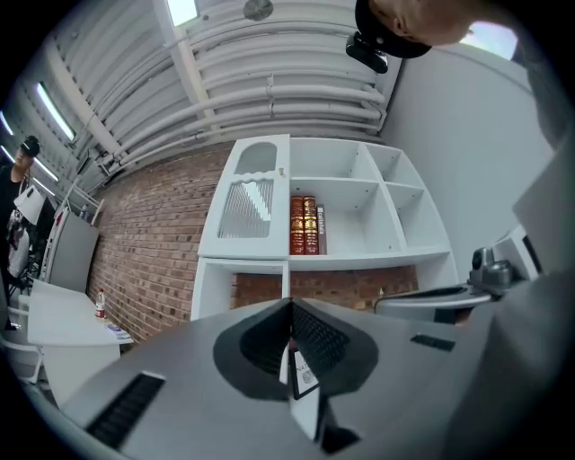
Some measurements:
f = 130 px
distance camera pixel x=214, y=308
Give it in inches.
16.1 in
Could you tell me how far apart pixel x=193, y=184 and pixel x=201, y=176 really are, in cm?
10.0 cm
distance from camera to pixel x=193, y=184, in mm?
979 mm
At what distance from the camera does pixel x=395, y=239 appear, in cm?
41.0 cm
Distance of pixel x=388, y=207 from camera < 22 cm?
Nope
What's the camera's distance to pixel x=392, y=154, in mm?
635 mm
